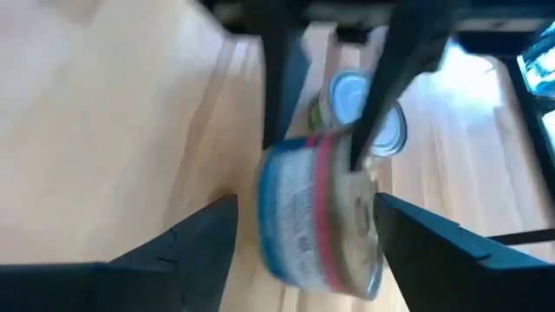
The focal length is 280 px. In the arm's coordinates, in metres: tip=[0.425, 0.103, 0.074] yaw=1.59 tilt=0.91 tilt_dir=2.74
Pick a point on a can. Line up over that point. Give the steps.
Can: pixel (323, 255)
Spot straight below the gripper: (290, 212)
Error right in the picture ≈ 0.016 m
Error up in the picture ≈ -0.016 m
Picture right, in the arm's axes = (cos(yaw), sin(yaw)) = (cos(1.59), sin(1.59)) = (-0.019, 1.000)
Picture up, in the arm's axes = (-sin(yaw), cos(yaw)) = (-1.000, -0.019)
Move = error right · picture right + error up · picture up = 0.016 · (-0.019, 1.000) + (-0.016) · (-1.000, -0.019) = (0.016, 0.016) m
Target = tip + move = (0.425, 0.103) + (0.016, 0.016) = (0.441, 0.119) m
Length of the move = √(0.016² + 0.016²) = 0.023 m
Lined up before the move (within 0.02 m)? 0.023 ≥ 0.02, so no
